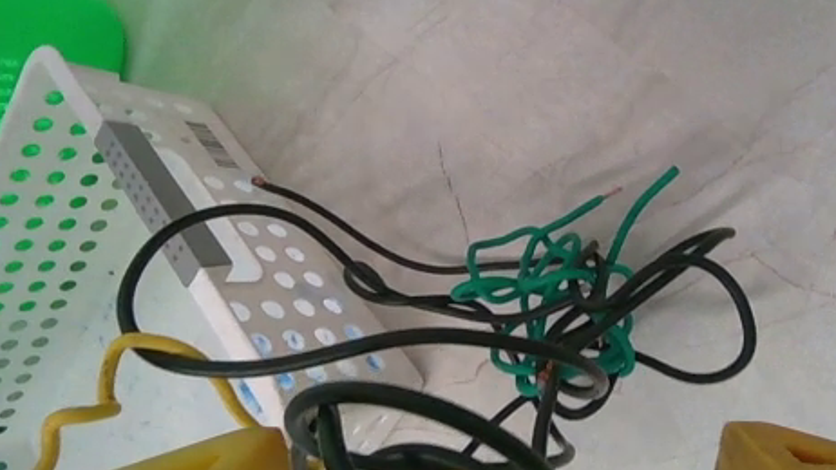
Query: Which half of a mirrored copy of this photo contains the part of the white perforated basket at x=60, y=208, left or right?
Result: Right.
Query: If this photo were printed on thin paper and viewed from the front, which side would the white perforated basket at x=60, y=208 be on, right or left?
Result: Left.
